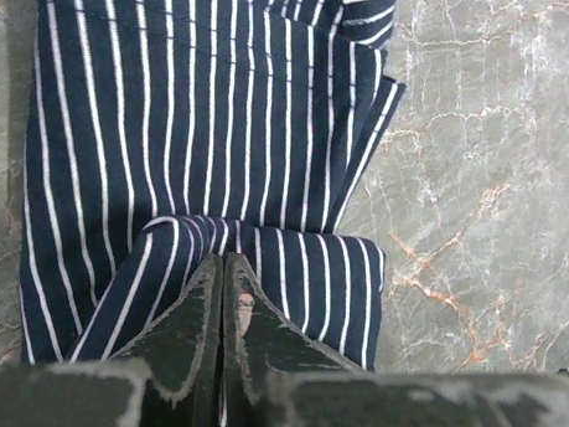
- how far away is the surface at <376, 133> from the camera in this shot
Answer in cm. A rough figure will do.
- 18 centimetres
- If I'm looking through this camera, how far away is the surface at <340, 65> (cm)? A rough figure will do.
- 17 centimetres
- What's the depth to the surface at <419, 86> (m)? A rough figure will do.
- 0.22 metres
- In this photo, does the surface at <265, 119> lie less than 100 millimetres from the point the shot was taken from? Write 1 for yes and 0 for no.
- 0
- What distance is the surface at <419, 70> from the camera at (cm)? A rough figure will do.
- 22 centimetres
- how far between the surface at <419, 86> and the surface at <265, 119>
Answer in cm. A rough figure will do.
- 9 centimetres
